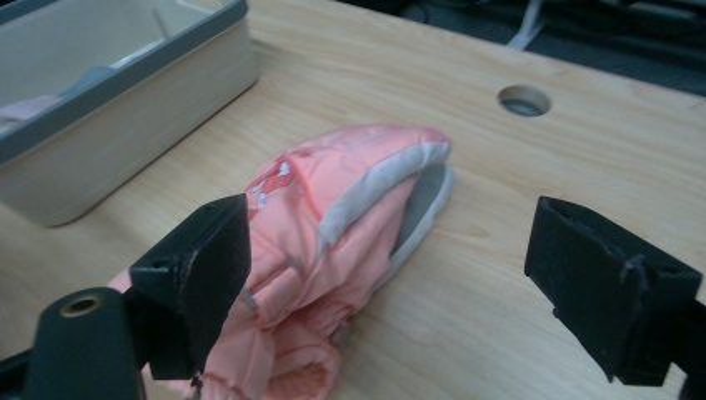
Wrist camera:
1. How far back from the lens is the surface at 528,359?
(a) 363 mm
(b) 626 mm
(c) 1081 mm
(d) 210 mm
(d) 210 mm
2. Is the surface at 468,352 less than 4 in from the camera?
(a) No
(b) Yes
(a) No
